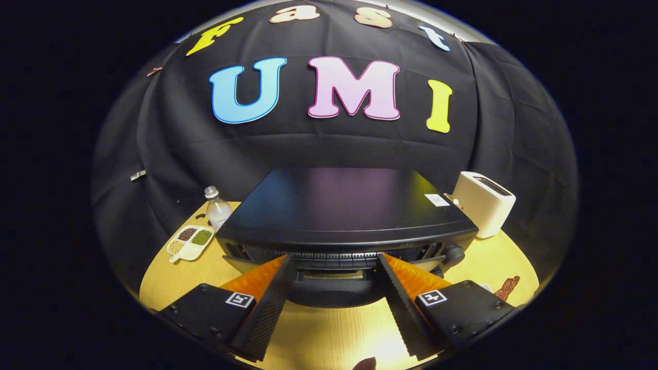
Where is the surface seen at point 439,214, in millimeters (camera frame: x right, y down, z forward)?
(135, 33, 183)

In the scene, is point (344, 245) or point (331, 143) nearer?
point (344, 245)

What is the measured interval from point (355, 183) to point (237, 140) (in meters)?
0.551

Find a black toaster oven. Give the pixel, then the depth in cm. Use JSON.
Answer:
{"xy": [344, 210], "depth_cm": 19.6}

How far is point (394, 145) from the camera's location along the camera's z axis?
24.30 inches

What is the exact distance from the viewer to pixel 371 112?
0.555 m

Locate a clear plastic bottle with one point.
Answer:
[217, 208]

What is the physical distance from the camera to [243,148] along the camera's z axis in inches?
22.66

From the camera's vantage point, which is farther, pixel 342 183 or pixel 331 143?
pixel 331 143

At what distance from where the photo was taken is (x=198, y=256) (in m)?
0.288

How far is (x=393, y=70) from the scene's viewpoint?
46.8 cm

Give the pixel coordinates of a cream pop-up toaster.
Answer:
(483, 203)

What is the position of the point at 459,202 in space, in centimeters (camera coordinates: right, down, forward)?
(39.5, 3.9, 42.0)

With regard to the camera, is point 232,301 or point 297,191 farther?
point 297,191

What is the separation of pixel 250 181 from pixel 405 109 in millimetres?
724

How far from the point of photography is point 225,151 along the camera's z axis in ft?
1.861

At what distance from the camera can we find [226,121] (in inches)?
19.98

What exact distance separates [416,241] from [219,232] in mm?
214

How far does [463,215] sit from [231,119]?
0.756 m

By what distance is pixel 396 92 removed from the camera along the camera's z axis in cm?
51.8
